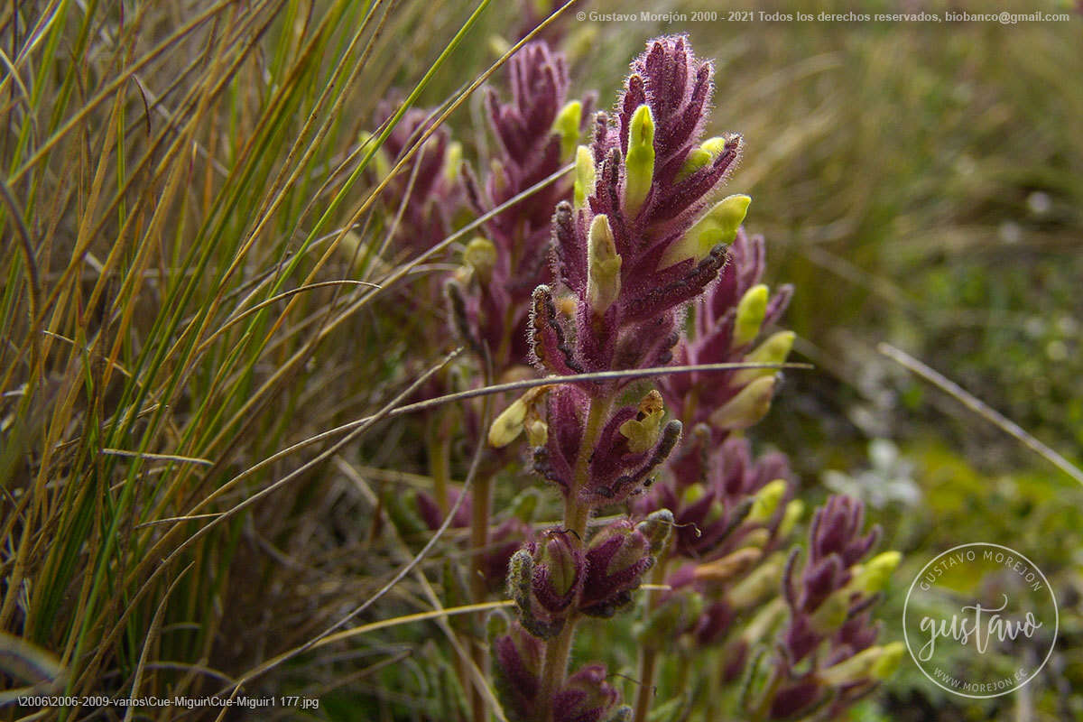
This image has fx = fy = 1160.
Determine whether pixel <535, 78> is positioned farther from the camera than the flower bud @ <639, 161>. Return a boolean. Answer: True
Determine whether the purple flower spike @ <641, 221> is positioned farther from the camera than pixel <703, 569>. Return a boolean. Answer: False
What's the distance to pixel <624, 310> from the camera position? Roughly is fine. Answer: 0.18 meters
